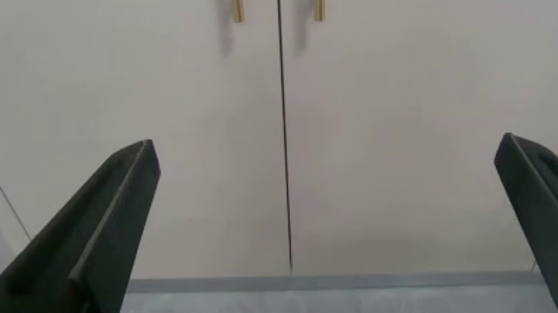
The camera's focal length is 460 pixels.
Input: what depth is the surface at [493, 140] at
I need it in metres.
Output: About 0.577 m
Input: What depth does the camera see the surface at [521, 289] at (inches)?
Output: About 32.6 in
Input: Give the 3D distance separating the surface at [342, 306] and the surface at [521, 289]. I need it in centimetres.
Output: About 33.3 cm
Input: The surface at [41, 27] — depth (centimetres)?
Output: About 49.4 cm
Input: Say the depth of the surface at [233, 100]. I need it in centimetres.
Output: About 54.5 cm
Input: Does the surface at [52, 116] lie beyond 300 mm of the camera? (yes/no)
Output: Yes
